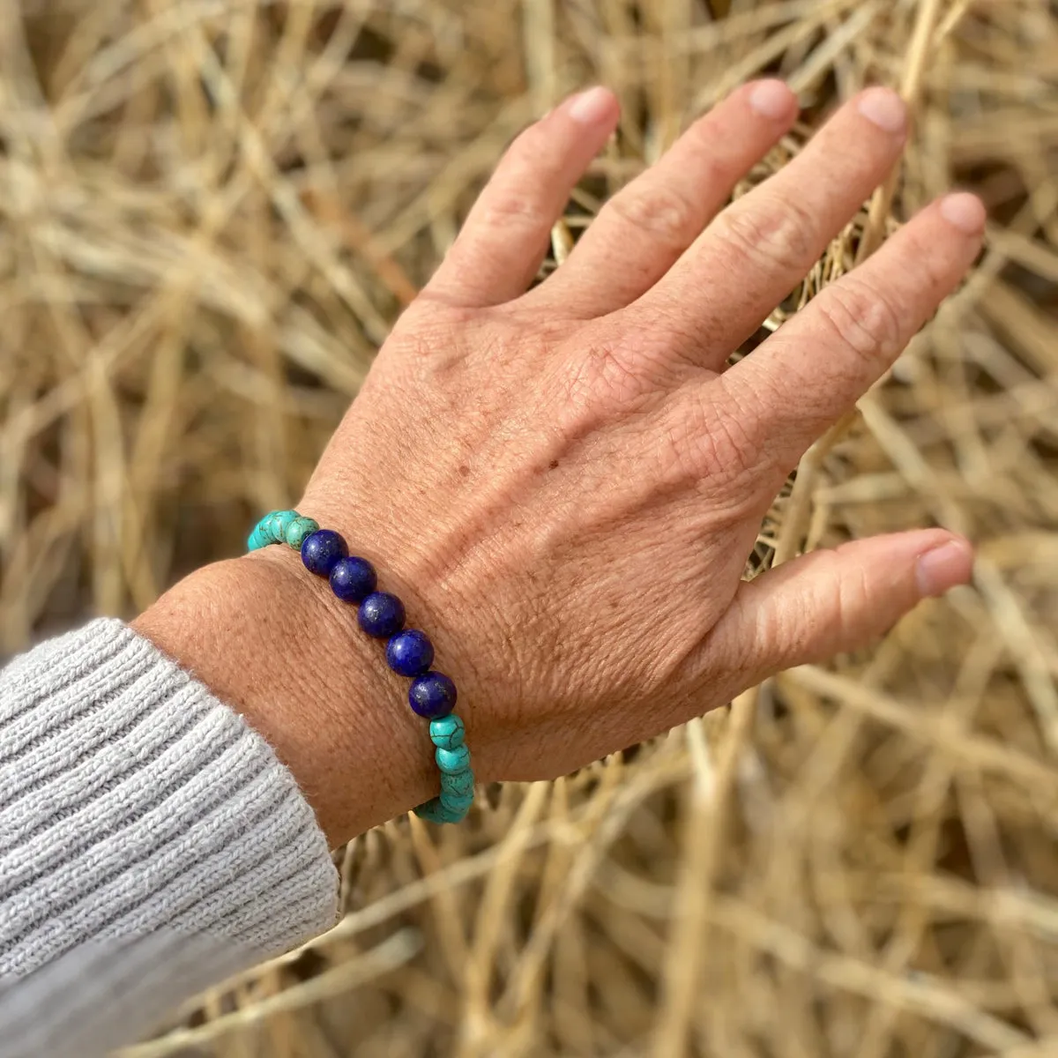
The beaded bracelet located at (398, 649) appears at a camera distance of 32cm.
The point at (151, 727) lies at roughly 31cm from the camera.
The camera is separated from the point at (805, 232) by 36cm.
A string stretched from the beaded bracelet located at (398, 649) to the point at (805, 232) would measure 12cm.
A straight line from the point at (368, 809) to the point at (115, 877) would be 5cm long.
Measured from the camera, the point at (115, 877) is 30cm away.
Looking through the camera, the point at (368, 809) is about 33cm away.
